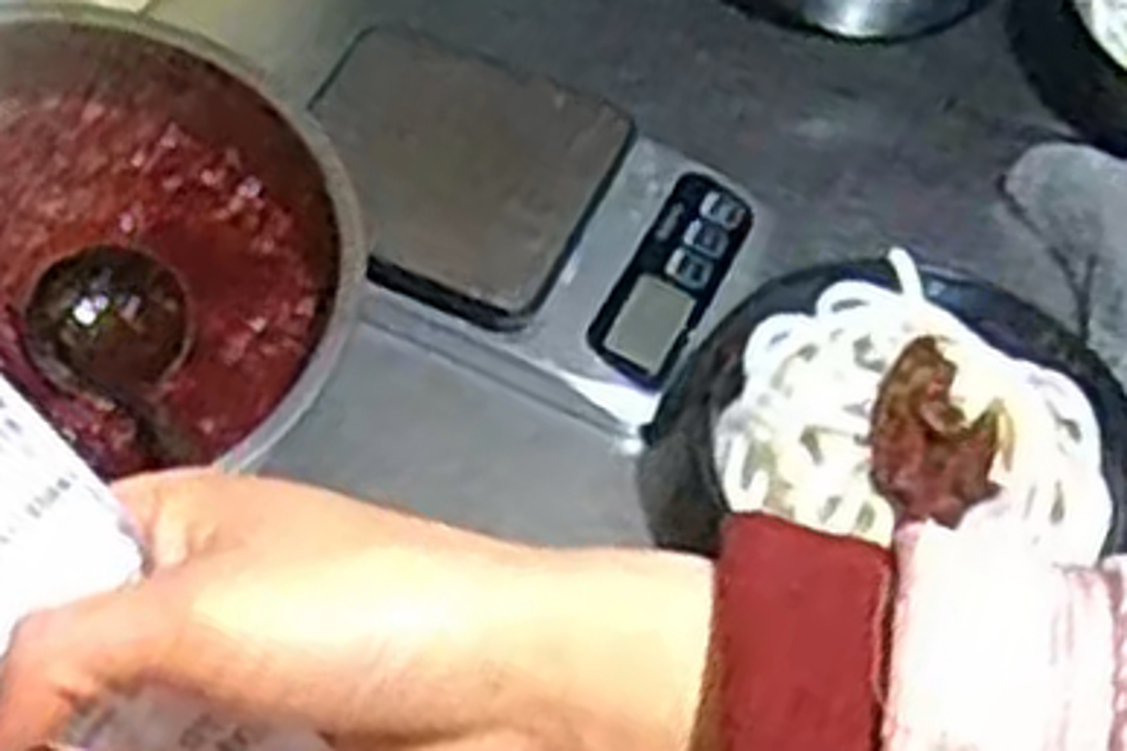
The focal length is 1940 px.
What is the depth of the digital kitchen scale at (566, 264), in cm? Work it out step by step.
Edges: (312, 99), (720, 313)
Actual size ≈ 19.4 cm
Size in the image = √((720 − 312)² + (313 − 99)²) = 461 px
Depth = focal length × actual size ÷ size in the image = 1940 × 19.4 ÷ 461 = 81.6 cm
